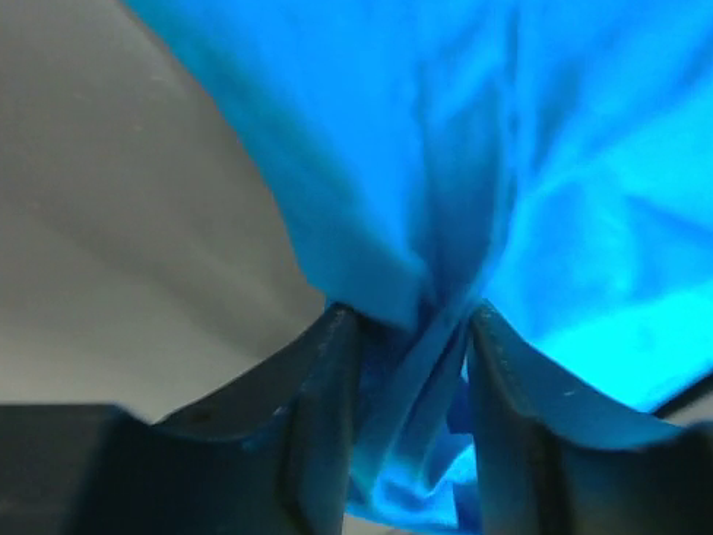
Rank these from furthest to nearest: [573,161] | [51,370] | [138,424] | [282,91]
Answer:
[51,370]
[573,161]
[282,91]
[138,424]

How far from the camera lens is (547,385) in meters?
0.086

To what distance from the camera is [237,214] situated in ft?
0.532

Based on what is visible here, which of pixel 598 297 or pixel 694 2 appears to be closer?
pixel 694 2

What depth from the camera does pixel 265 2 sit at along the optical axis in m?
0.123

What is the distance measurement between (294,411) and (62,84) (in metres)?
0.098

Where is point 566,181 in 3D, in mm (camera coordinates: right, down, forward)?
(65, -26, 171)

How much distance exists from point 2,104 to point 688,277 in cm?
22.0

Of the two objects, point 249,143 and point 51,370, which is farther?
point 51,370

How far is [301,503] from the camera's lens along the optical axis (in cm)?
8.3

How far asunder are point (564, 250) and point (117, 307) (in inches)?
5.57

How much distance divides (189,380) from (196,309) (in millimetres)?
33

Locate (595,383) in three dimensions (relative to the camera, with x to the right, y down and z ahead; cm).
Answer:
(10.4, 5.1, 24.3)

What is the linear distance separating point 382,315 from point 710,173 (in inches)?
4.99

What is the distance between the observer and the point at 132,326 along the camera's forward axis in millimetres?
181

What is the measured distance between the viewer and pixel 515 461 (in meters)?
0.082

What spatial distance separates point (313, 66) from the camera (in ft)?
0.438

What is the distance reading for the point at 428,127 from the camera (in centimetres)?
15.0

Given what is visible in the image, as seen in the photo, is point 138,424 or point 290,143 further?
point 290,143

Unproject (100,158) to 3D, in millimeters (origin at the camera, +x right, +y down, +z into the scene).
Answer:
(-63, -27, 145)

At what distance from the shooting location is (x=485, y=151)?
0.154m

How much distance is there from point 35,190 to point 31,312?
0.136 feet

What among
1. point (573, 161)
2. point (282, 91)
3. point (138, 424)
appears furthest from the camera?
point (573, 161)
